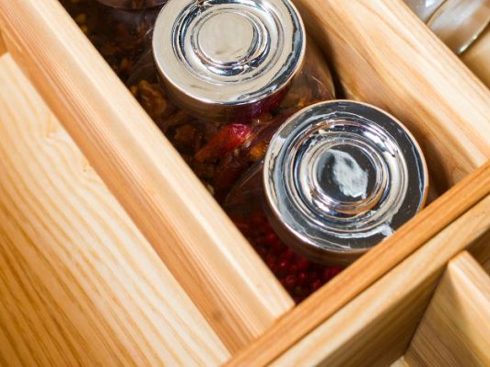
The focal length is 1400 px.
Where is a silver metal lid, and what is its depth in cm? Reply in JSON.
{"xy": [342, 179], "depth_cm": 53.0}
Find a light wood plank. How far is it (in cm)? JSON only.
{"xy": [126, 144], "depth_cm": 52.8}
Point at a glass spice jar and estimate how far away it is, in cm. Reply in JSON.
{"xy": [228, 74], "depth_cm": 53.6}
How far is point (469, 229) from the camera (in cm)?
49.2
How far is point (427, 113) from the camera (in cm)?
54.7
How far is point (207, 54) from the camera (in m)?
0.538
